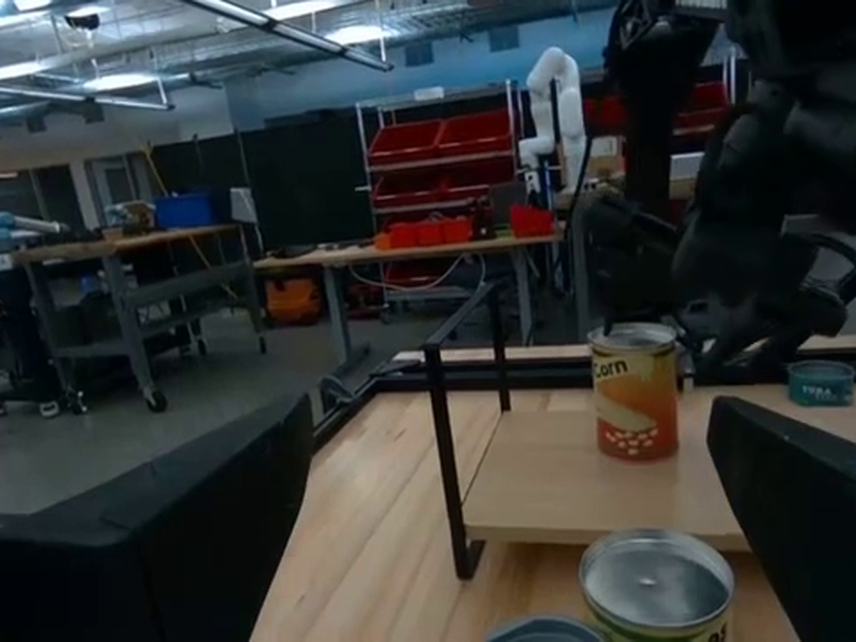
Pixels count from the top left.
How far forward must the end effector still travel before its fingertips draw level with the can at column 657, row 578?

Approx. 113 mm

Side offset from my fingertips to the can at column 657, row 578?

Right: 74 mm

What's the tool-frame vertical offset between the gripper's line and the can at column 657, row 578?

Down: 144 mm

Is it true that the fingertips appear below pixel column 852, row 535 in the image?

No

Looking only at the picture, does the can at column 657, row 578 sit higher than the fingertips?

No

